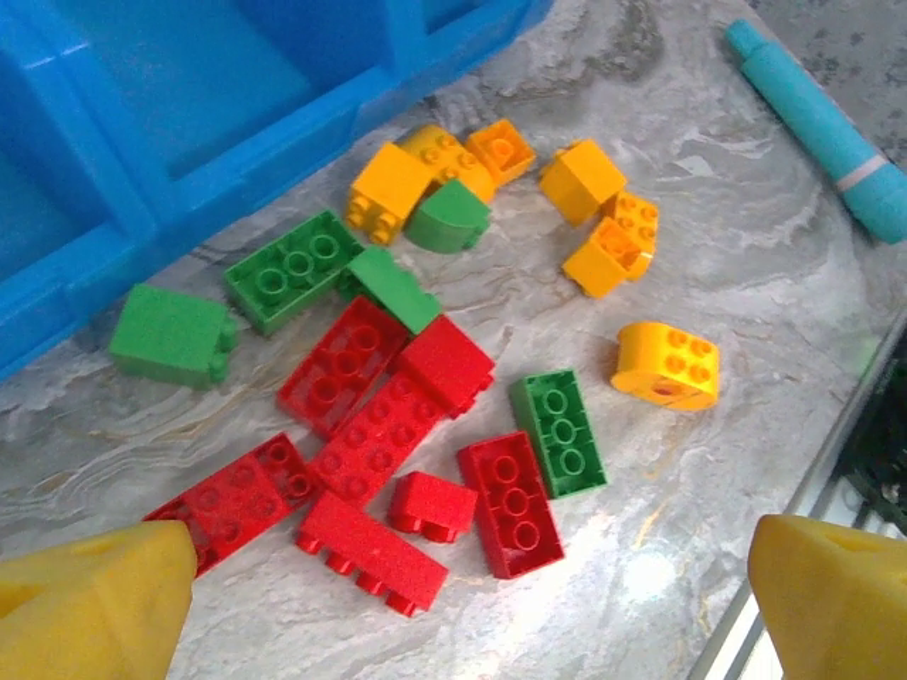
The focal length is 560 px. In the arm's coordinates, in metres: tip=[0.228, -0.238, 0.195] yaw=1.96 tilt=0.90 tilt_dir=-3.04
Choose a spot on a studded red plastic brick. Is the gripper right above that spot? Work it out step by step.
Studded red plastic brick: pixel (391, 565)
Going straight down, the gripper lands at: (343, 564)
Gap right in the image ~ 0.020 m
Gap up in the image ~ -0.001 m
Image right, in the arm's axes = (cos(yaw), sin(yaw)) = (cos(1.96), sin(1.96)) = (-0.379, 0.925)
Image up, in the arm's axes = (-sin(yaw), cos(yaw)) = (-0.925, -0.379)
Move = gap right * image right + gap up * image up = 0.020 * (-0.379, 0.925) + (-0.001) * (-0.925, -0.379) = (-0.007, 0.019) m
Goal = tip + move = (0.228, -0.238) + (-0.007, 0.019) = (0.221, -0.219) m
Length of the move = sqrt((-0.007)**2 + 0.019**2) = 0.02025 m
Lined up (within 0.02 m)? 0.02025 >= 0.02, so no
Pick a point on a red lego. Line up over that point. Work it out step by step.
Red lego: pixel (430, 506)
Going straight down, the gripper lands at: (343, 564)
Gap right in the image ~ 0.035 m
Gap up in the image ~ 0.023 m
Image right, in the arm's axes = (cos(yaw), sin(yaw)) = (cos(1.96), sin(1.96)) = (-0.379, 0.925)
Image up, in the arm's axes = (-sin(yaw), cos(yaw)) = (-0.925, -0.379)
Move = gap right * image right + gap up * image up = 0.035 * (-0.379, 0.925) + 0.023 * (-0.925, -0.379) = (-0.035, 0.024) m
Goal = tip + move = (0.228, -0.238) + (-0.035, 0.024) = (0.193, -0.214) m
Length of the move = sqrt((-0.035)**2 + 0.024**2) = 0.042 m
Already lined up (within 0.02 m)? 0.042 >= 0.02, so no
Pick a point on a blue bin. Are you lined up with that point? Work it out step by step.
Blue bin: pixel (218, 99)
Going straight down, the gripper lands at: (343, 564)
Gap right in the image ~ -0.087 m
Gap up in the image ~ 0.238 m
Image right, in the arm's axes = (cos(yaw), sin(yaw)) = (cos(1.96), sin(1.96)) = (-0.379, 0.925)
Image up, in the arm's axes = (-sin(yaw), cos(yaw)) = (-0.925, -0.379)
Move = gap right * image right + gap up * image up = -0.087 * (-0.379, 0.925) + 0.238 * (-0.925, -0.379) = (-0.187, -0.171) m
Goal = tip + move = (0.228, -0.238) + (-0.187, -0.171) = (0.041, -0.409) m
Length of the move = sqrt((-0.187)**2 + (-0.171)**2) = 0.253 m
Lined up (within 0.02 m)? 0.253 >= 0.02, so no
